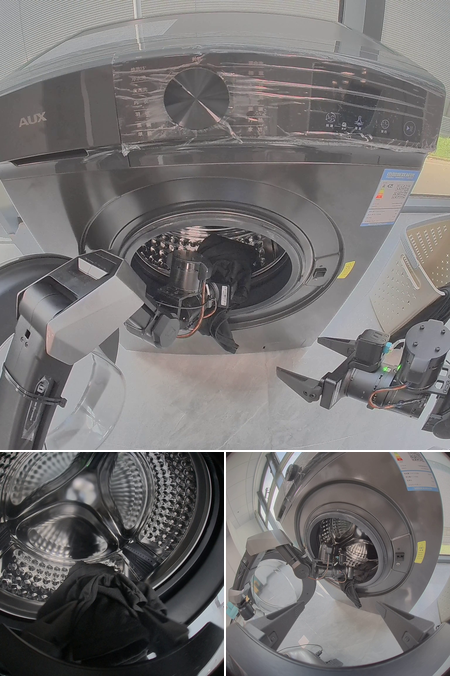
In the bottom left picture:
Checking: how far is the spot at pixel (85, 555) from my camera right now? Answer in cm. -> 30.0 cm
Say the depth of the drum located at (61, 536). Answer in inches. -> 8.3 in
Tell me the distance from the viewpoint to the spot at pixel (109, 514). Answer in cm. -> 21.5 cm
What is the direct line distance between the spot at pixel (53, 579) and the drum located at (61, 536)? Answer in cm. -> 14.5 cm
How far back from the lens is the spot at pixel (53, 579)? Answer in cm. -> 19.7 cm
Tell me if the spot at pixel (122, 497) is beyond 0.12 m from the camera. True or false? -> True
